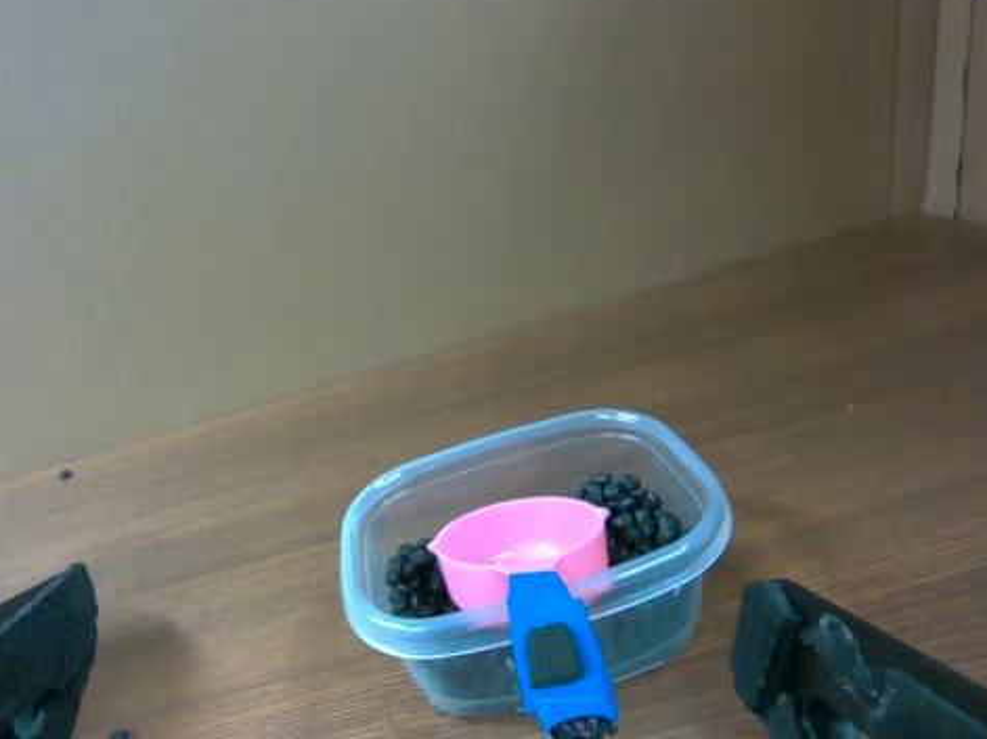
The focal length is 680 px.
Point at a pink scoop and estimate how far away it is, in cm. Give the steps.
Position in the image: (529, 532)
Endpoints: (442, 568), (603, 522)
Size in pixels = sqrt((603 - 442)^2 + (568 - 522)^2) = 167 px
Physical size ≈ 7.3 cm
Distance = focal length * physical size / size in pixels = 680 * 7.3 / 167 = 29.7 cm
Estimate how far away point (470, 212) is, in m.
0.598
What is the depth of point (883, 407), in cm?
40.6
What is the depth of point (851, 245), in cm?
62.1
